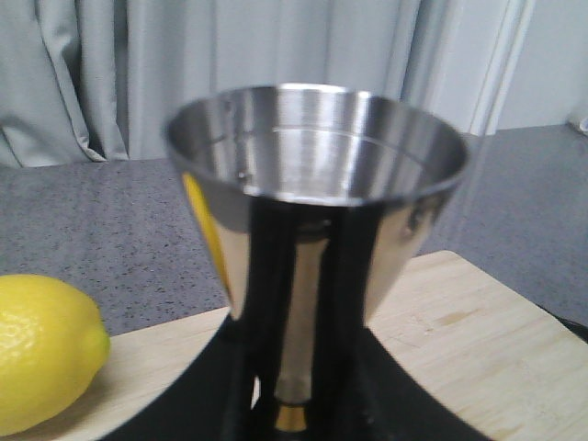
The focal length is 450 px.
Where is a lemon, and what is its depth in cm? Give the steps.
Position in the image: (53, 337)
Edge pixels: (54, 278), (54, 414)
Span in pixels = 414 − 278 = 136 px
Real span ≈ 5.6 cm
Distance = focal length × real span / span in pixels = 450 × 5.6 / 136 = 18.5 cm
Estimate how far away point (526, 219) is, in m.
0.535
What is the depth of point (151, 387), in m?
0.232
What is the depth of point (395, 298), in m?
0.327
